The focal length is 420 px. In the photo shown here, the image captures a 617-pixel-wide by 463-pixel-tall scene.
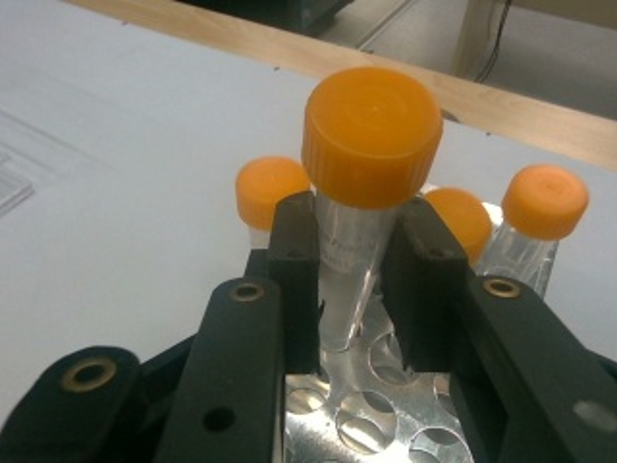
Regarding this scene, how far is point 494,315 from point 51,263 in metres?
0.269

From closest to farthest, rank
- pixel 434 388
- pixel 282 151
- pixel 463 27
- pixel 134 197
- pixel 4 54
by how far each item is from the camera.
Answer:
1. pixel 434 388
2. pixel 134 197
3. pixel 282 151
4. pixel 4 54
5. pixel 463 27

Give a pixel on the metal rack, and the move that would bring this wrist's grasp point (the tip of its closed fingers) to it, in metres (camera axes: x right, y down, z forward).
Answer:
(365, 409), offset (0.006, 0.049, 0.021)

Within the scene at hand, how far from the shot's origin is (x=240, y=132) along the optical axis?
33.7 centimetres

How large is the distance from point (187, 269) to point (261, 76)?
21.5cm

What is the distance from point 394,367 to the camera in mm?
141

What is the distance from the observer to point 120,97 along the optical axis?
0.370 meters

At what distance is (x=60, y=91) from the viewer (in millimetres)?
377

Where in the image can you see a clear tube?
(349, 265)

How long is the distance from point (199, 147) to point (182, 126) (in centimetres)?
3.2

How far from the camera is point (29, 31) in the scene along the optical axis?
44.9 cm

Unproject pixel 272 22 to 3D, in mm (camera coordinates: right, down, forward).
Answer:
(-126, -750, 1498)

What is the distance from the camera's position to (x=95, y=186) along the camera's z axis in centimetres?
30.1

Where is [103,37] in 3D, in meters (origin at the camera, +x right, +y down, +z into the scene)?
(-0.214, -0.202, 0.439)

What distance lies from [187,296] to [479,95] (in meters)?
0.327

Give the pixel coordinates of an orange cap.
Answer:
(373, 136)

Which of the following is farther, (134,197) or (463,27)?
(463,27)

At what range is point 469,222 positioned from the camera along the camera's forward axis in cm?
10.3

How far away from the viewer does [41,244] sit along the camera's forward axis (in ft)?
0.882

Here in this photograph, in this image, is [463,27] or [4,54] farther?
[463,27]
